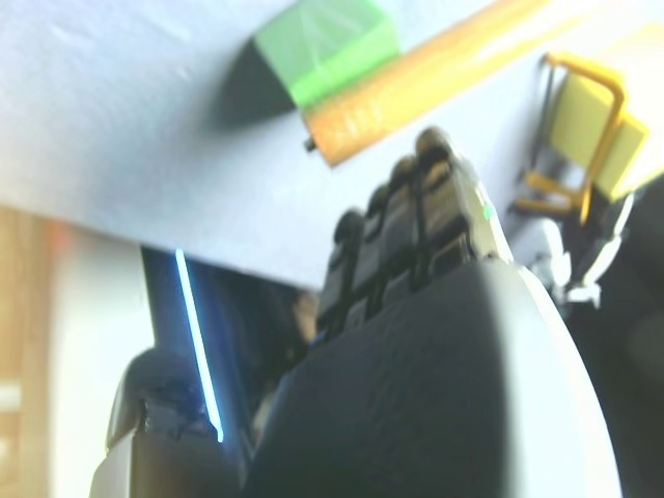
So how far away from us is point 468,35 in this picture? It's roughly 0.157m from the lens.
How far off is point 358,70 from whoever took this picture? It's roughly 0.162m from the lens.
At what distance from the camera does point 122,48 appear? Looks like 0.166m.
